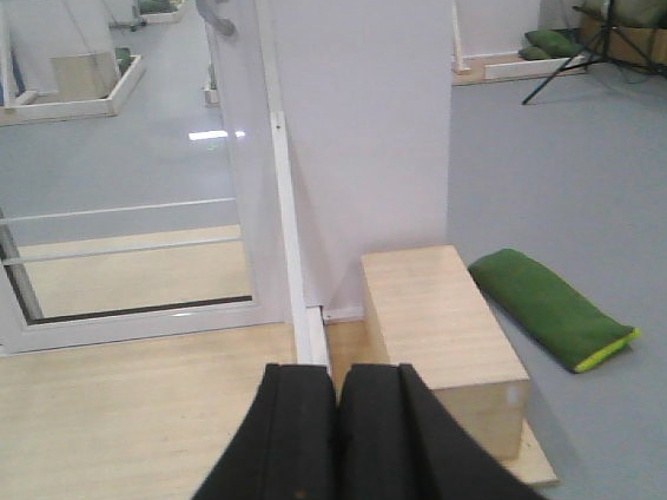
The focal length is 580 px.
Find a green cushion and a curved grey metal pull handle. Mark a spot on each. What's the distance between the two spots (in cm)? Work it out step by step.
Green cushion: at (570, 328), depth ≈ 163.8 cm
Curved grey metal pull handle: at (225, 27), depth ≈ 127.0 cm
Offset across the image ≈ 112.9 cm
Depth offset = 163.8 - 127.0 = 36.8 cm
Straight-line distance = sqrt(offset across the image^2 + depth offset^2) = sqrt(112.9^2 + 36.8^2) = 118.7 cm
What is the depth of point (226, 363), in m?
1.549
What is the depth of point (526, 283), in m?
1.810
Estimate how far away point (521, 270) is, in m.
1.866
